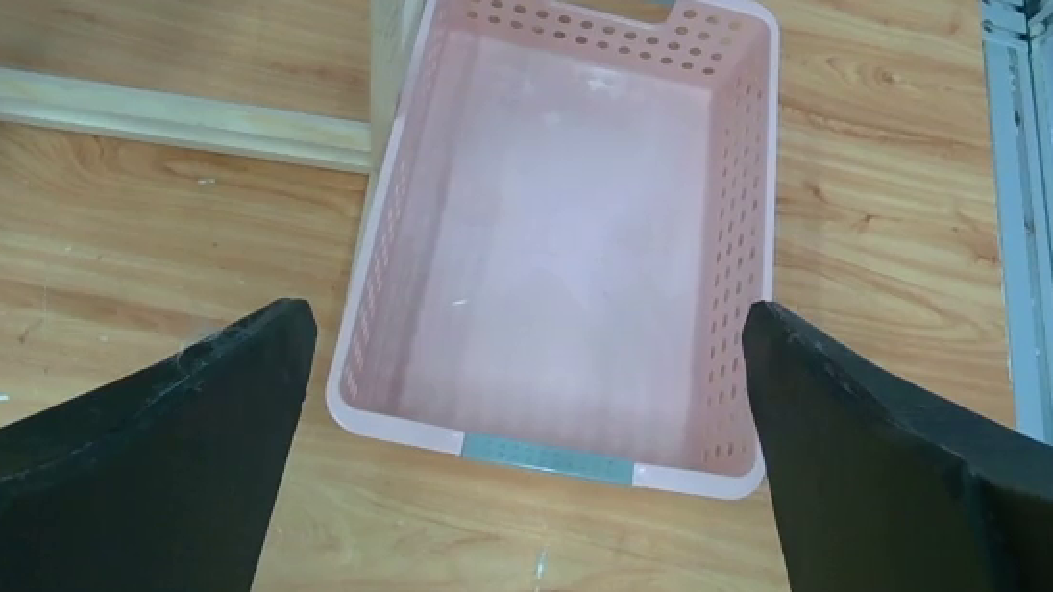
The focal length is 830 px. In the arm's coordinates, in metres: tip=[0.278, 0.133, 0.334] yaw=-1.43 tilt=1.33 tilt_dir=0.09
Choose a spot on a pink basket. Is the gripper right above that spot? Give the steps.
Pink basket: at (563, 266)
Going straight down, the gripper lands at: (438, 516)
Offset right in the image ~ 0.067 m
Offset up in the image ~ 0.145 m
Image right, in the arm's axes = (cos(yaw), sin(yaw)) = (cos(-1.43), sin(-1.43)) = (0.140, -0.990)
Image up, in the arm's axes = (-sin(yaw), cos(yaw)) = (0.990, 0.140)
Move = offset right * image right + offset up * image up = 0.067 * (0.140, -0.990) + 0.145 * (0.990, 0.140) = (0.153, -0.046) m
Goal = tip + move = (0.278, 0.133) + (0.153, -0.046) = (0.431, 0.087) m
Length of the move = sqrt(0.153**2 + (-0.046)**2) = 0.160 m
Lined up (within 0.02 m)? 0.160 >= 0.02, so no
